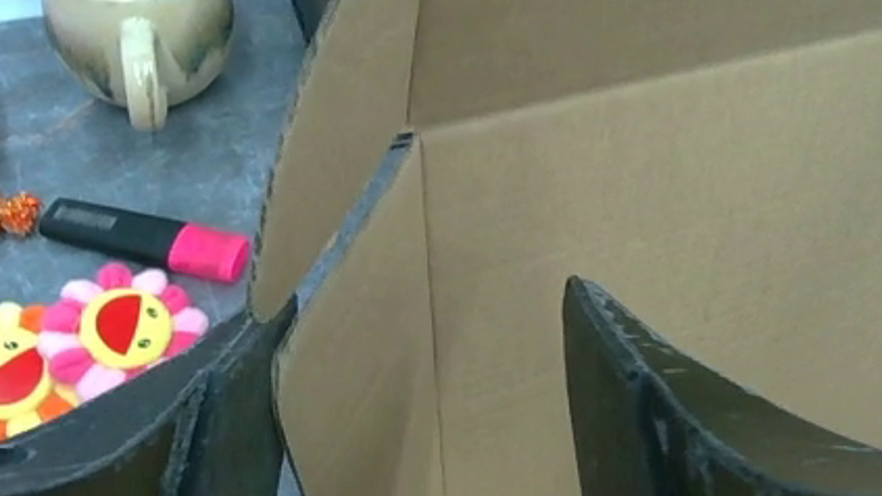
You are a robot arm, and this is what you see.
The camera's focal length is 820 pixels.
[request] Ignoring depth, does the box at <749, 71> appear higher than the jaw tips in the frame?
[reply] Yes.
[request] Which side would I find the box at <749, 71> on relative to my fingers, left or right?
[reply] Right.
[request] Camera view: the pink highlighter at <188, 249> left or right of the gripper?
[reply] Left.
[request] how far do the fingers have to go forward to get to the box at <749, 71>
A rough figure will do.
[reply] About 0.06 m.
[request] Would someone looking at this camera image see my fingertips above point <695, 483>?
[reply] Yes.
